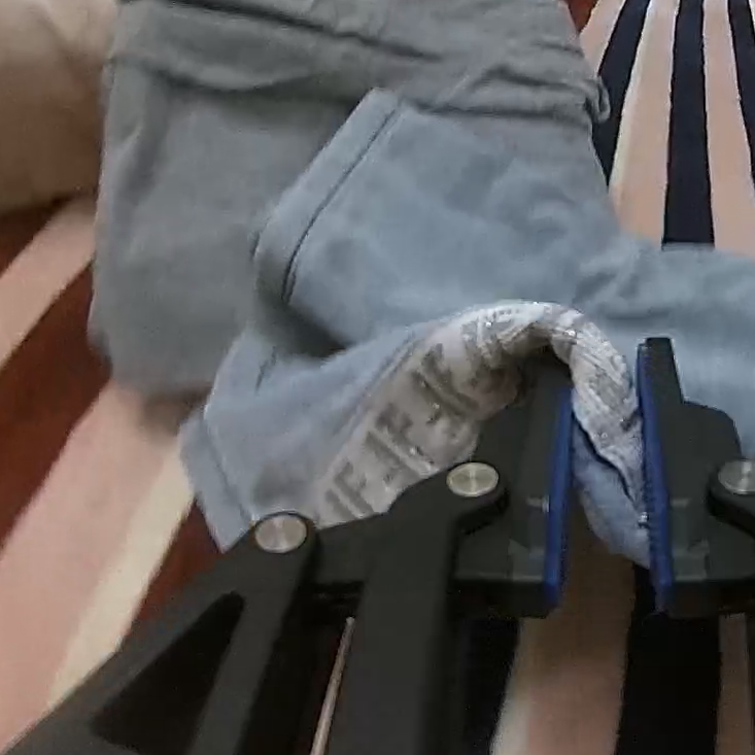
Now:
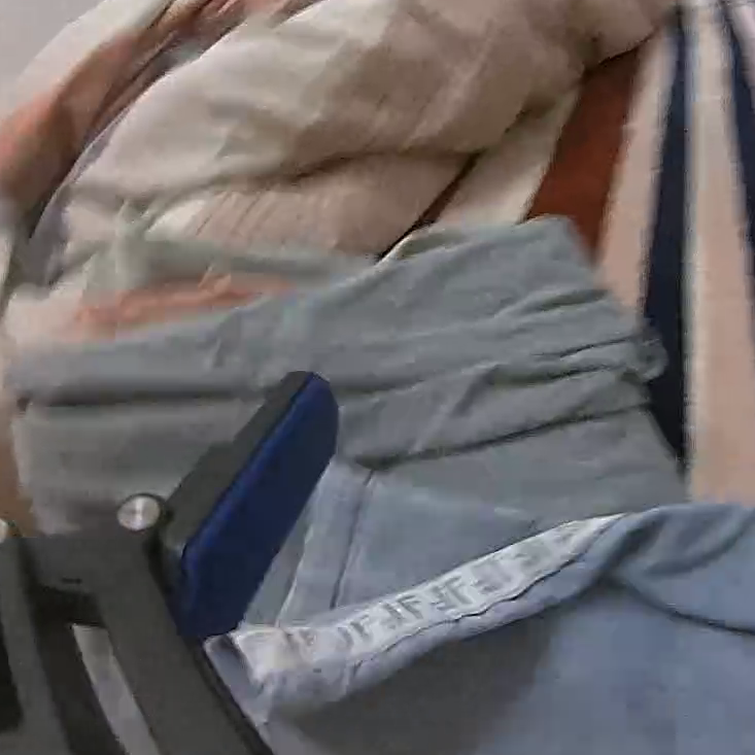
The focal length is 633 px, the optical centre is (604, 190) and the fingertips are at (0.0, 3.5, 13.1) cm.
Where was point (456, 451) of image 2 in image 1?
[464, 112]
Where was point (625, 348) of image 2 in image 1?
[591, 88]
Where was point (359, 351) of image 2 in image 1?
[414, 30]
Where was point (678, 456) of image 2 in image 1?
[605, 177]
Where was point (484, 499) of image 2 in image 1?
[477, 137]
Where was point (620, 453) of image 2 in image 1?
[571, 149]
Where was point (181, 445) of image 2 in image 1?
[268, 49]
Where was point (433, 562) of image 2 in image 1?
[429, 163]
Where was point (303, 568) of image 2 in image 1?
[330, 148]
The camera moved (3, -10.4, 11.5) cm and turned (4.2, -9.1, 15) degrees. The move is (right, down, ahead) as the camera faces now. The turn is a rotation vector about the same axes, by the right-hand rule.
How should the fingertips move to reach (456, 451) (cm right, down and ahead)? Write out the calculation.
Match in image 1: (464, 112)
Lens distortion: too large to triangulate
Estimated depth ~ 22.4 cm
Right of the camera ~ -5.7 cm
Down from the camera ~ 10.0 cm
Offset = (right, down, depth) - fingertips = (-5.7, 10.0, 22.4) - (0.0, 3.5, 13.1) = (-5.7, 6.5, 9.3) cm
Is that point where the fingertips would close? no
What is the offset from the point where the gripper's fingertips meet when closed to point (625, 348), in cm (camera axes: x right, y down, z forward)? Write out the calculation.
Match in image 1: (591, 88)
Lens distortion: small
Corrected for the turn = (591, 88) rotated by (-4.2, 9.1, -15) degrees = (671, 128)
Disparity in y = 128 - 348 = -220 px
Pixels from centre = 128 - 190 = -62 px
Depth = (focal length * move down - pixels from centre * move ahead) / disparity = (633 * (-10.4) - (-62) * 11.5) / (-220) = (-6583.2 - (-713)) / (-220) = -5870.2 / (-220) = 26.7 cm
Right of the camera = (x - centre x) * depth / focal length = (625 - 604) * 26.7 / 633 = 0.9 cm
Down from the camera = (y - centre y) * depth / focal length = (348 - 190) * 26.7 / 633 = 6.7 cm
Offset = (right, down, depth) - fingertips = (0.9, 6.7, 26.7) - (0.0, 3.5, 13.1) = (0.9, 3.2, 13.6) cm
Is that point where the fingertips would close? no
